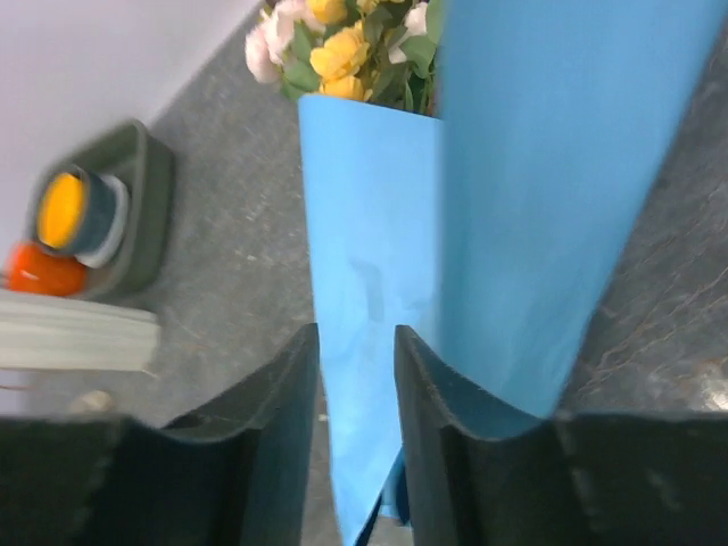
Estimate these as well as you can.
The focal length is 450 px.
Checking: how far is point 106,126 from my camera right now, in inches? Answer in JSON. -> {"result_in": 28.8}
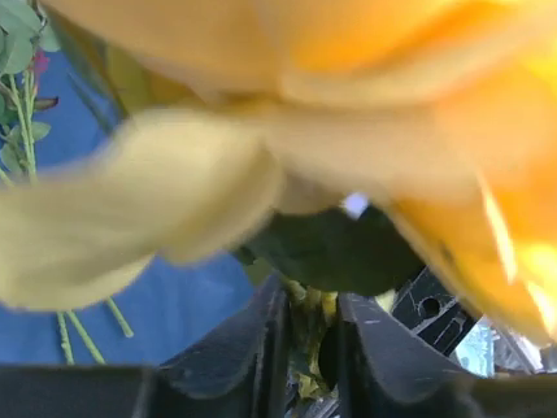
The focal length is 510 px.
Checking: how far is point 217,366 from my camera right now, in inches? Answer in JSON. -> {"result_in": 3.2}
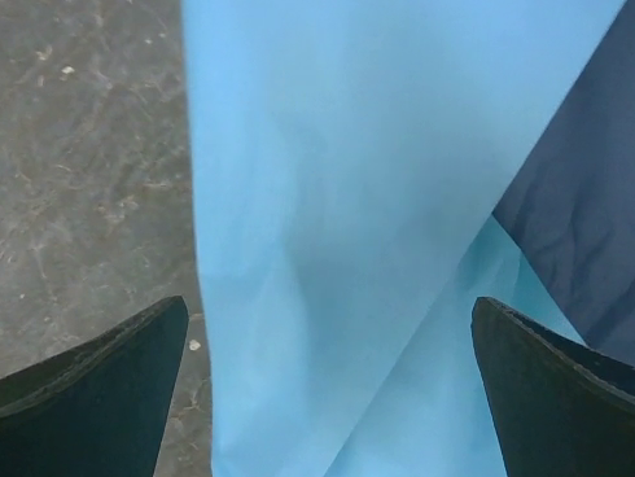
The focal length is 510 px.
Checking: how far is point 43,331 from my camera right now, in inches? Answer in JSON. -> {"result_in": 13.5}
